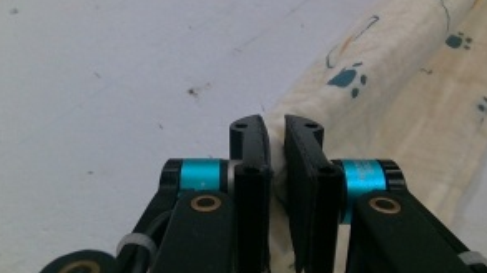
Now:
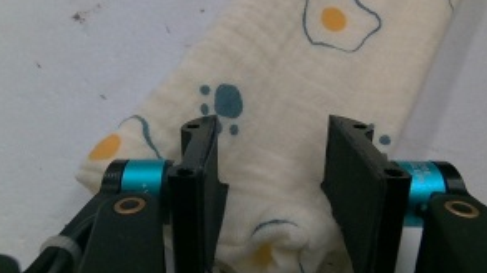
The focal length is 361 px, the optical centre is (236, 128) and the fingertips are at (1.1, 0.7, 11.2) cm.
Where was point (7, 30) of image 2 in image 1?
[137, 97]
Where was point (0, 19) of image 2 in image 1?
[133, 87]
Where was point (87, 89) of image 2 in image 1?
[198, 149]
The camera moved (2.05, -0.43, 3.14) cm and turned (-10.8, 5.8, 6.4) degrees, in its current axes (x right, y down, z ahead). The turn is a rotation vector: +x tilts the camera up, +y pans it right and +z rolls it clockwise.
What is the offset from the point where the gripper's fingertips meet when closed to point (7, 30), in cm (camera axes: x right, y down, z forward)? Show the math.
Same point in image 1: (137, 97)
Lens distortion: small
Without the rotation = (137, 97) rotated by (10.8, -5.8, -6.4) degrees = (85, 39)
Shift in x = 85 − 7 = 78 px
Pixels from centre = 85 − 236 = -151 px
Depth = (focal length × move right − pixels from centre × move ahead) ÷ shift = (361 × 2.05 − (-151) × 3.14) ÷ 78 = (740.05 − (-474.14)) ÷ 78 = 1214.19 ÷ 78 = 15.6 cm
Right of the camera = (x − centre x) × depth ÷ focal length = (7 − 236) × 15.6 ÷ 361 = -9.9 cm
Down from the camera = (y − centre y) × depth ÷ focal length = (30 − 128) × 15.6 ÷ 361 = -4.2 cm
From the fingertips = (right, down, depth) − fingertips = (-9.9, -4.2, 15.6) − (1.1, 0.7, 11.2) = (-11.0, -4.9, 4.4) cm
Between the fingers? no
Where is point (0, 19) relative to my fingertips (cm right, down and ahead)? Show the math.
Same point in image 1: (133, 87)
Lens distortion: small
Without the rotation = (133, 87) rotated by (10.8, -5.8, -6.4) degrees = (79, 28)
Shift in x = 79 − 0 = 79 px
Pixels from centre = 79 − 236 = -157 px
Depth = (focal length × move right − pixels from centre × move ahead) ÷ shift = (361 × 2.05 − (-157) × 3.14) ÷ 79 = (740.05 − (-492.98)) ÷ 79 = 1233.03 ÷ 79 = 15.6 cm
Right of the camera = (x − centre x) × depth ÷ focal length = (0 − 236) × 15.6 ÷ 361 = -10.2 cm
Down from the camera = (y − centre y) × depth ÷ focal length = (19 − 128) × 15.6 ÷ 361 = -4.7 cm
From the fingertips = (right, down, depth) − fingertips = (-10.2, -4.7, 15.6) − (1.1, 0.7, 11.2) = (-11.3, -5.4, 4.4) cm
Between the fingers? no
